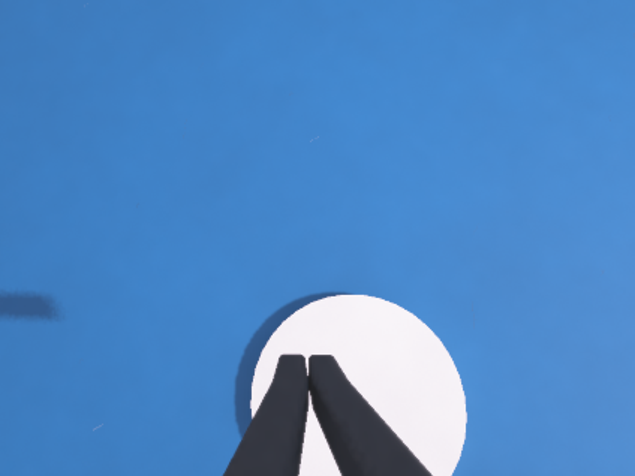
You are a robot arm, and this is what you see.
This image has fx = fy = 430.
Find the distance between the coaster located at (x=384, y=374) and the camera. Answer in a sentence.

It's about 0.206 m away.

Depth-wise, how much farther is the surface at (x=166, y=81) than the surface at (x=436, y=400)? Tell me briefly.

Roughly 0.046 m farther from the camera.

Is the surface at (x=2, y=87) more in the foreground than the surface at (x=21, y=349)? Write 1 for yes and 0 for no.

0

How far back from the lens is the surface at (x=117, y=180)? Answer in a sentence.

I'd say 0.234 m.

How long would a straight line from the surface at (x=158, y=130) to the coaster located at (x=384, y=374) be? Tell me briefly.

approx 0.179 m

